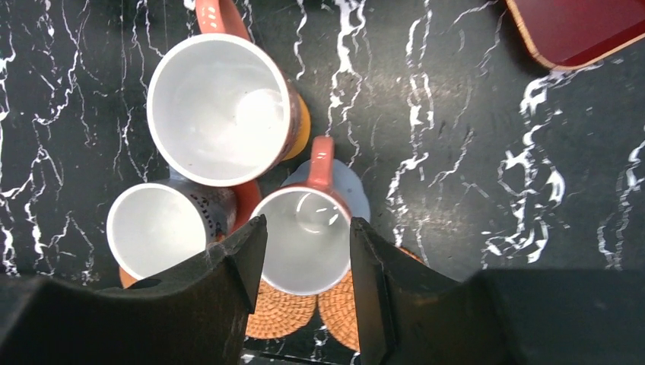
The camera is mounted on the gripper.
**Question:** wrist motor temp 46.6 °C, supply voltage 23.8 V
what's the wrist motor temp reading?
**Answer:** The wrist motor is at 46.6 °C.

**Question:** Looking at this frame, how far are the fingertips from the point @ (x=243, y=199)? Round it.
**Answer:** 16 cm

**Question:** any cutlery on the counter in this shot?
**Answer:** No, I don't see any cutlery.

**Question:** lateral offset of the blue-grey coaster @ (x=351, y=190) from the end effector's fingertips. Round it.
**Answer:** right 3 cm

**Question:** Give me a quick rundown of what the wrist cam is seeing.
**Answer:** Top-down view of a black surface with white marble-style veins. Three cups with white interiors are grouped on the left and centre, with round coasters under and around them, and part of a dark red tray-like item is at the top right. Two black gripper fingers come in from the bottom, on either side of the cup nearest the centre.

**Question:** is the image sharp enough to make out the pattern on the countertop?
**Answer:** Yes, the veining on the countertop shows clearly.

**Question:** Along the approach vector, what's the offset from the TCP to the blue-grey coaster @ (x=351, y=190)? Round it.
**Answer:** 9 cm

